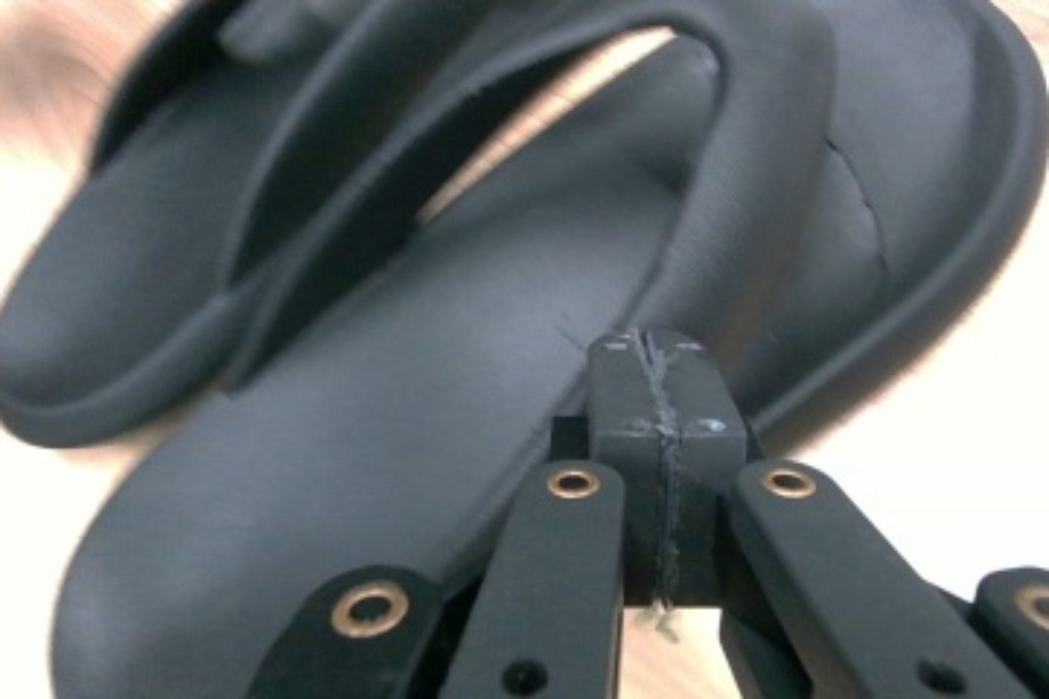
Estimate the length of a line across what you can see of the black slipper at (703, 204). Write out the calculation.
Actual span ≈ 26.7 cm
Edges: (137, 470), (1027, 53)
Span in pixels = √((1027 − 137)² + (470 − 53)²) = 983 px
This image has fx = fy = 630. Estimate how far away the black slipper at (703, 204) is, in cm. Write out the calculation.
Depth = focal length × actual span ÷ span in pixels = 630 × 26.7 ÷ 983 = 17.1 cm
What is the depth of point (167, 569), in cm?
15.5
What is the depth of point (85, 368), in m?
0.175
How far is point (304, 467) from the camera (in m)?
0.161
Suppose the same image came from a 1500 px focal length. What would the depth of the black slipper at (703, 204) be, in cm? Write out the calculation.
Depth = focal length × actual span ÷ span in pixels = 1500 × 26.7 ÷ 983 = 40.7 cm
